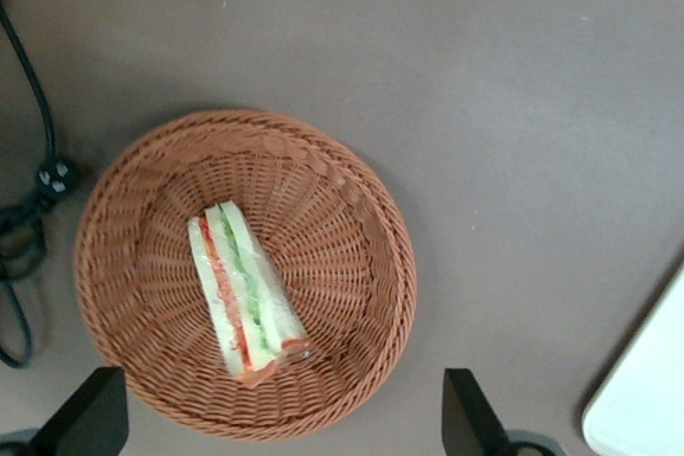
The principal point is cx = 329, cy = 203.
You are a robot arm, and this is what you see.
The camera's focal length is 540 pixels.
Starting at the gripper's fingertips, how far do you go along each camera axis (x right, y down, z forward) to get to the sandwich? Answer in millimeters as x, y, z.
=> (-39, 39, 231)
